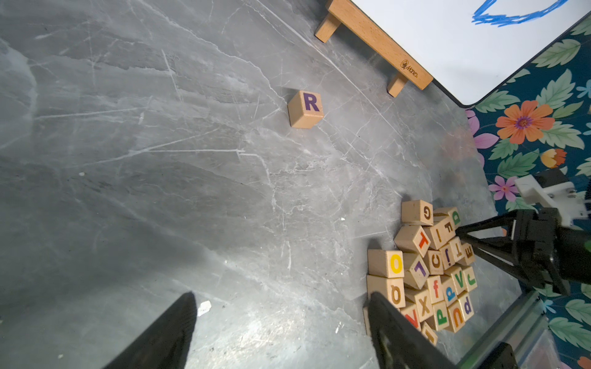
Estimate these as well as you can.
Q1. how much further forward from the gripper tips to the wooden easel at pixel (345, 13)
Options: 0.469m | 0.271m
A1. 0.271m

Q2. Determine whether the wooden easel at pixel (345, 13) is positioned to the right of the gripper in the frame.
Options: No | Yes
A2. Yes

